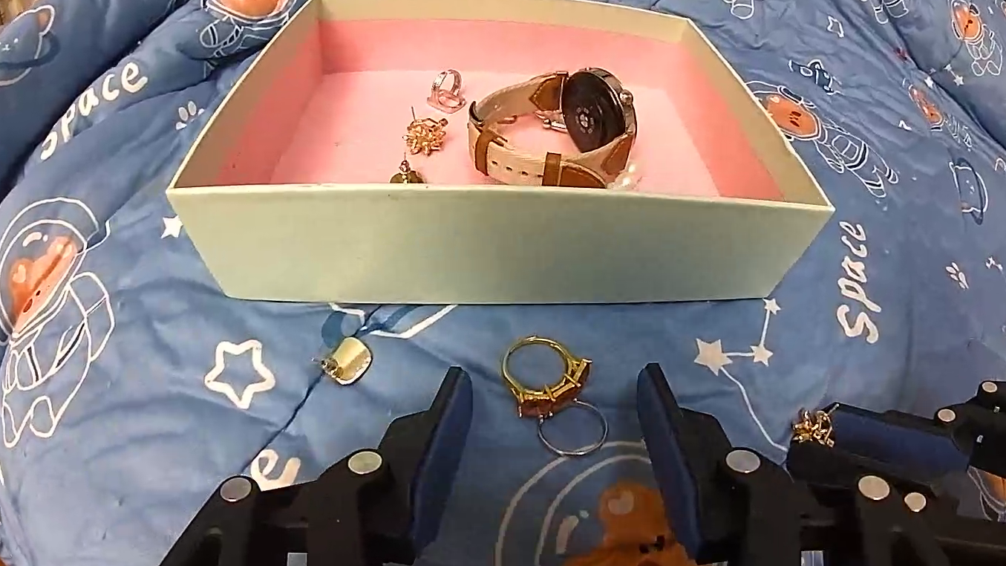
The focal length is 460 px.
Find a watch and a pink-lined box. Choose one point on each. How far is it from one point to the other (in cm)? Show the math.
Watch: pixel (588, 105), depth ≈ 17.8 cm
Pink-lined box: pixel (283, 195), depth ≈ 9.5 cm
Gap in the image plane ≈ 9.2 cm
Depth gap = 17.8 − 9.5 = 8.3 cm
Total distance = √(gap in the image plane² + depth gap²) = √(9.2² + 8.3²) = 12.4 cm
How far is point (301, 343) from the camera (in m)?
0.120
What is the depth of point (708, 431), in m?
0.089
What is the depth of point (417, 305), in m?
0.137
